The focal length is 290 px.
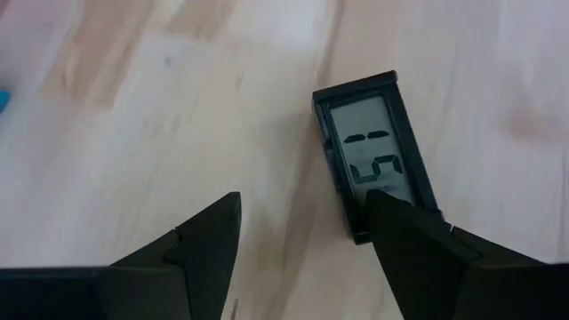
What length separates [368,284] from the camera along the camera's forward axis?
0.374 ft

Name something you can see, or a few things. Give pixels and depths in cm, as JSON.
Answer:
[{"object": "small black digital display", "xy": [375, 153], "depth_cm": 10.7}]

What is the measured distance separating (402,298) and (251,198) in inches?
2.66

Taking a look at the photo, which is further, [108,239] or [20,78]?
[20,78]

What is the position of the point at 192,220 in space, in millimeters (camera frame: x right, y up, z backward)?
(-25, -17, -81)

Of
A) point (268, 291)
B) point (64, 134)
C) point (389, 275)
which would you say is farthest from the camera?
point (64, 134)

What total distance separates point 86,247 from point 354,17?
0.529 ft

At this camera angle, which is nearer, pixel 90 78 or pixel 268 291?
pixel 268 291

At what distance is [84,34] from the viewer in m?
0.149

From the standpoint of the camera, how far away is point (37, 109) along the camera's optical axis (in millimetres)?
141

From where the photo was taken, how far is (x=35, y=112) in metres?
0.141

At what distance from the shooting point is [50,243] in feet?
0.415

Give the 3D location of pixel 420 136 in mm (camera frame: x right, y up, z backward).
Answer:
(59, 10, -125)

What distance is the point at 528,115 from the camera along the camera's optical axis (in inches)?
4.88

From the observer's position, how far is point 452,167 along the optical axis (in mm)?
121

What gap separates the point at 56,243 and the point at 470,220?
17.6 cm

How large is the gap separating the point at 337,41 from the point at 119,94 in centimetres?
10.8

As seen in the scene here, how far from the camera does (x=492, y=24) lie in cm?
13.4
